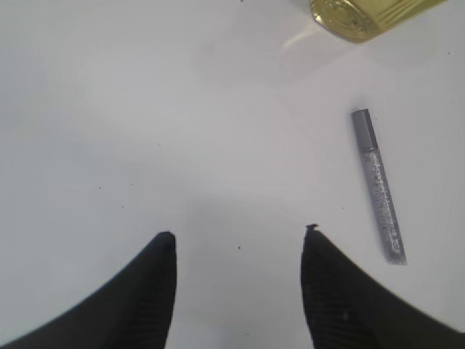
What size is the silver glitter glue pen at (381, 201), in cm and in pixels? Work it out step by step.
Physical size ≈ 12.4 cm
Edge pixels: (358, 110), (398, 264)
Size in the image = sqrt((398 - 358)^2 + (264 - 110)^2) = 159 px
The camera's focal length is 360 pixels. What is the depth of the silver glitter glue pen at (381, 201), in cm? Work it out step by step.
Depth = focal length * physical size / size in the image = 360 * 12.4 / 159 = 28.1 cm
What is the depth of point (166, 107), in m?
0.26
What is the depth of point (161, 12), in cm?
25.5
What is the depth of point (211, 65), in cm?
26.2
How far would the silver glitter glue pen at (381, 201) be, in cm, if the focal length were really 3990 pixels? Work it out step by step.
Depth = focal length * physical size / size in the image = 3990 * 12.4 / 159 = 311.2 cm
